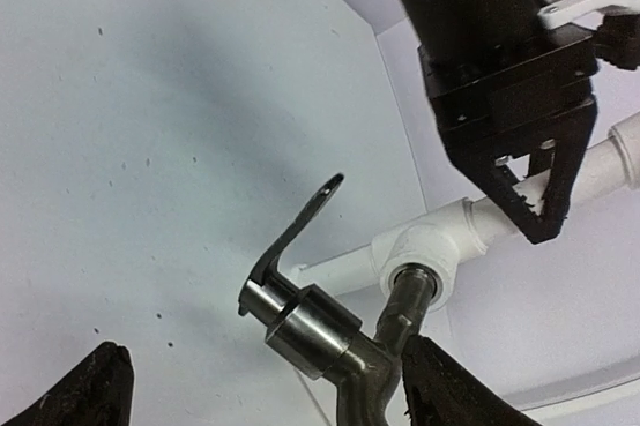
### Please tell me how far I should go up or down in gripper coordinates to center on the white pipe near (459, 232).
down by 2.8 centimetres

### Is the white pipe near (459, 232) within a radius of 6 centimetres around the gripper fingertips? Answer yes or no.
no

